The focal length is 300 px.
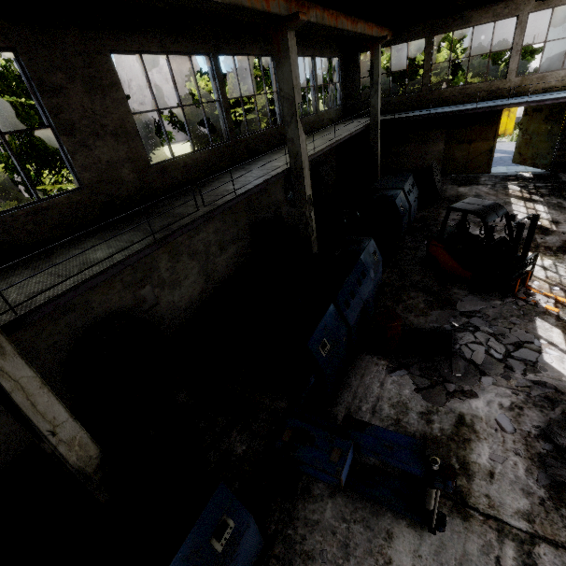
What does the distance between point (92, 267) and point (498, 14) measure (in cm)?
2148

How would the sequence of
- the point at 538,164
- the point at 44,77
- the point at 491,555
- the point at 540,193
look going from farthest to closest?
the point at 538,164 → the point at 540,193 → the point at 44,77 → the point at 491,555

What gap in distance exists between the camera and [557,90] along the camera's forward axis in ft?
50.2

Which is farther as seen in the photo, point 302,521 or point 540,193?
point 540,193

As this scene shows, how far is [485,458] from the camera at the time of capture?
5427 mm

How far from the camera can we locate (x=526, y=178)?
55.6ft

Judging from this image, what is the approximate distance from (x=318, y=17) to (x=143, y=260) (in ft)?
30.0

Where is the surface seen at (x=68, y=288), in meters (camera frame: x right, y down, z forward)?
(-3.34, 0.08, 4.62)

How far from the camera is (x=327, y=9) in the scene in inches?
381

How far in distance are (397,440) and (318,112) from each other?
17.2 metres

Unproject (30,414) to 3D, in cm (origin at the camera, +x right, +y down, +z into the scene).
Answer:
(-338, 175, 397)

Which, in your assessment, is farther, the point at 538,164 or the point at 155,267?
the point at 538,164

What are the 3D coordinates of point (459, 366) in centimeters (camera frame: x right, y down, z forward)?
(407, 192, 694)

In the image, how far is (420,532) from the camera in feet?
15.4

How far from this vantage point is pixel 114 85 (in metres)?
7.13

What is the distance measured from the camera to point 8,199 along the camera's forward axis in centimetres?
1434

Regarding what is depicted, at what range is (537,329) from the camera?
7731 mm

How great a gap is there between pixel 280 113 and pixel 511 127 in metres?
25.9

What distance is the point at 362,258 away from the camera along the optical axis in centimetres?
882

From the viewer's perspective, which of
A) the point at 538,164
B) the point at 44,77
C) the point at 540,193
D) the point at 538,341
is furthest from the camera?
the point at 538,164

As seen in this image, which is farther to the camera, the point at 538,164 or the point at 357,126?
the point at 538,164

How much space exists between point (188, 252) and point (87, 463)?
6.44 metres

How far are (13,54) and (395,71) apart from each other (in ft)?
62.8
